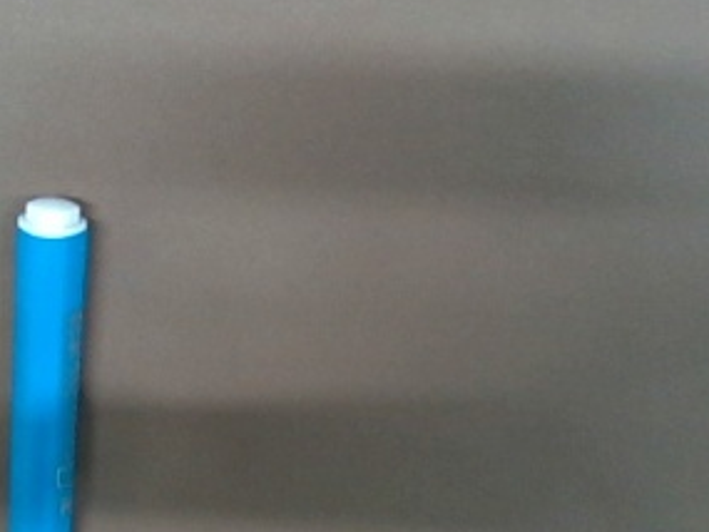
Report the depth value at the blue marker at (46, 438). A rough figure will do.
Answer:
9 inches.
How far is pixel (603, 73) from where the picture was taken? A rough figure will do.
Answer:
9 inches.
Would you say pixel (210, 130) sits under 10 inches away from the camera? Return a boolean.
Answer:
True
In this picture, how far from the camera is pixel (73, 8)? A rough figure will do.
Answer:
8 inches.
How far does pixel (220, 55) lie from the point of view of this shot? A rough figure will do.
Answer:
8 inches.
Give me the depth of pixel (18, 98). A rough figure will do.
Answer:
8 inches.
